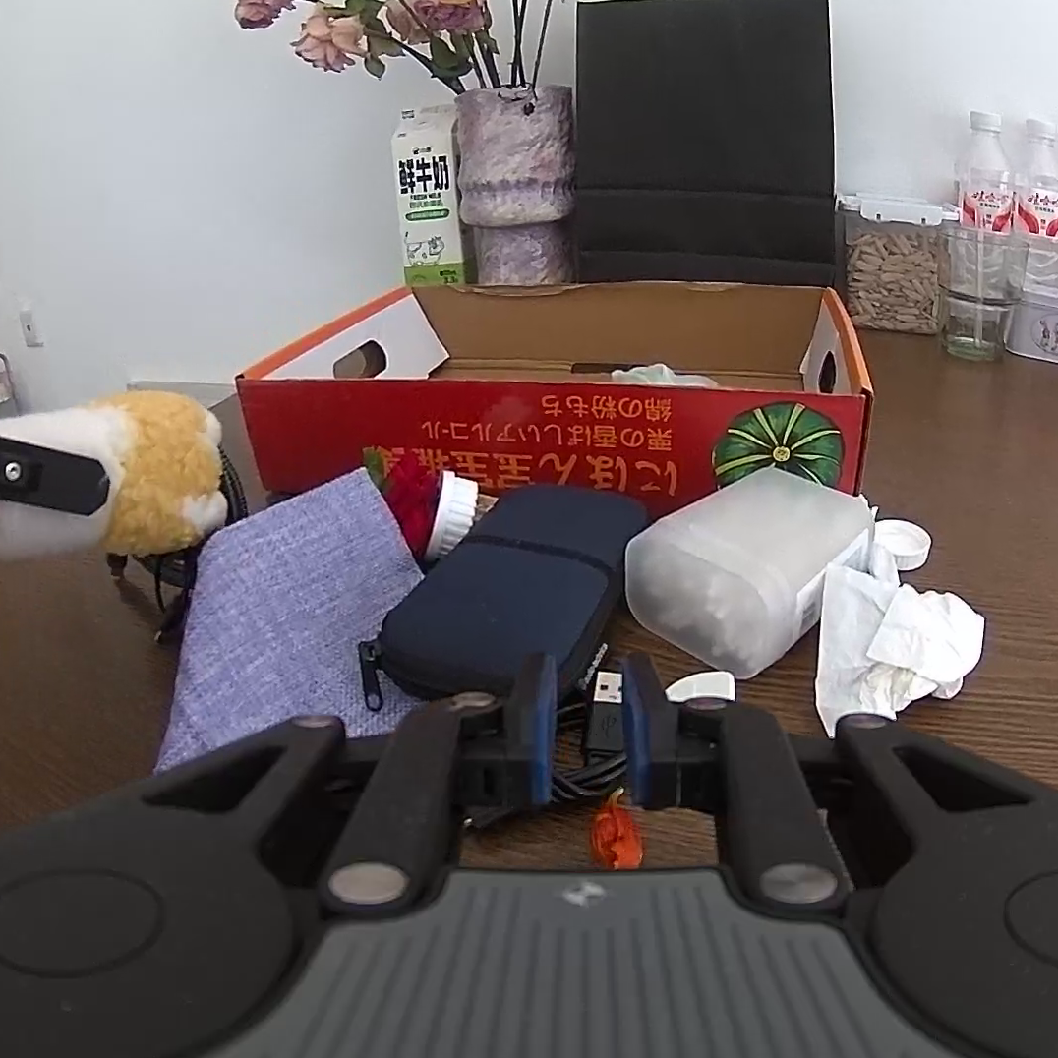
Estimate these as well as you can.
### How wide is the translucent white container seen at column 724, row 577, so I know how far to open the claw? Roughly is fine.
6 cm

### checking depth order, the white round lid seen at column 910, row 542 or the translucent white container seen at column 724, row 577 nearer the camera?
The translucent white container

